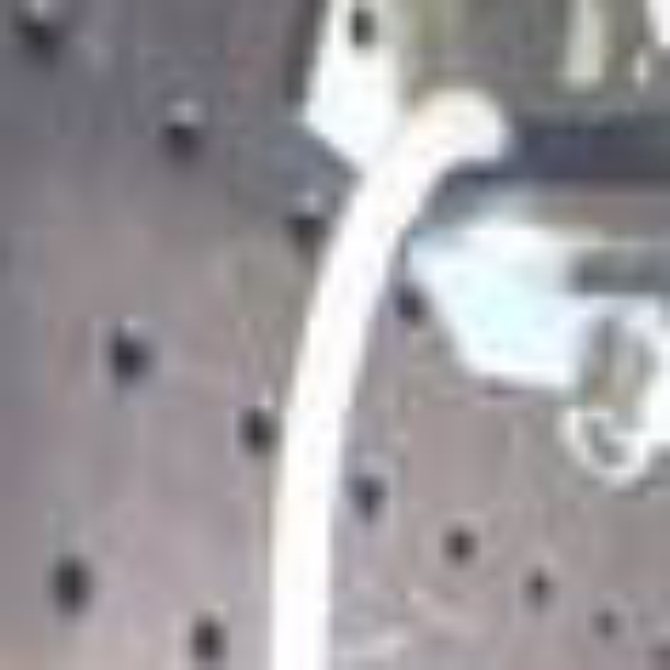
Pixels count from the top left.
what is distance between the surface at x=28, y=607 and the surface at x=641, y=5
160 mm
Could you tell me how far apart the surface at x=482, y=471 and the surface at x=153, y=357 really are?
72 mm
From where this photo was taken, how far away is the surface at x=482, y=471?
211 mm
